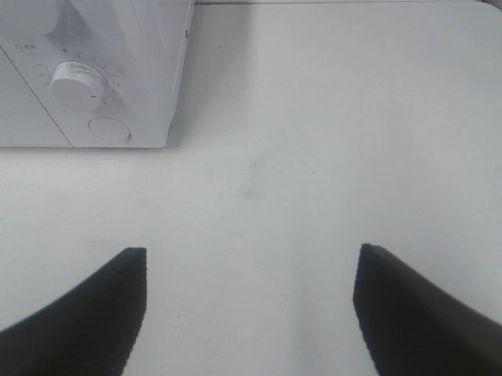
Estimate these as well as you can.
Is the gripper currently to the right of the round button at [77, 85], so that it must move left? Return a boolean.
True
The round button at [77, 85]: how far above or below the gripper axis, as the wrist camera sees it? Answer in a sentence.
Viewed through the wrist-mounted camera, the round button at [77, 85] is displaced vertically from the gripper's boresight by 0.029 m up.
